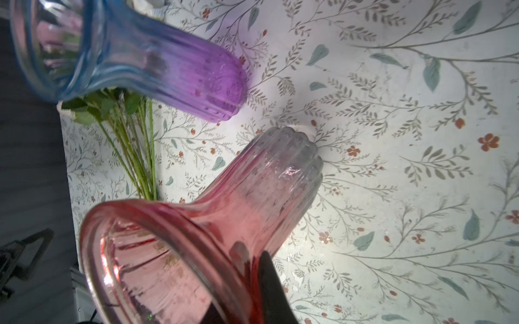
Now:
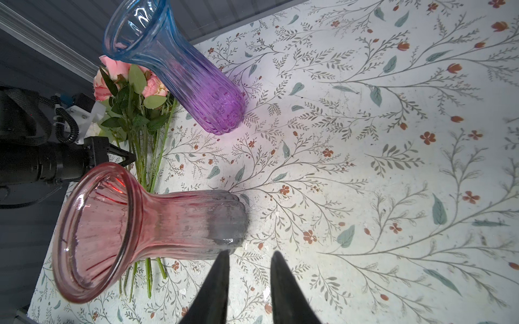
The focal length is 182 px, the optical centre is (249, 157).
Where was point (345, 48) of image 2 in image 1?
out of view
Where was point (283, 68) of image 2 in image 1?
[298, 18]
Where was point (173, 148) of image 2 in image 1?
[166, 131]
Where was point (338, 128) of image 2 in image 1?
[370, 119]
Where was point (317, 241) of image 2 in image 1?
[333, 242]
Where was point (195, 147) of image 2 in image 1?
[192, 131]
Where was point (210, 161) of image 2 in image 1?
[212, 150]
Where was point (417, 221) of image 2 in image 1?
[444, 234]
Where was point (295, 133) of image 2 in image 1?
[314, 122]
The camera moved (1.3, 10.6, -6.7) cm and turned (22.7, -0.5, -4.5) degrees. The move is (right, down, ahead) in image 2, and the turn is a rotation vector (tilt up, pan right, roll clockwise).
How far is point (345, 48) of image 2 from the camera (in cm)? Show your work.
Same point in image 1: out of view, so can't triangulate
Estimated depth: about 33.3 cm
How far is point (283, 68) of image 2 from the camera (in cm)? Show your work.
Same point in image 1: (298, 18)
Lens distortion: small, but non-square pixels can throw off triangulation
Estimated depth: about 37.5 cm
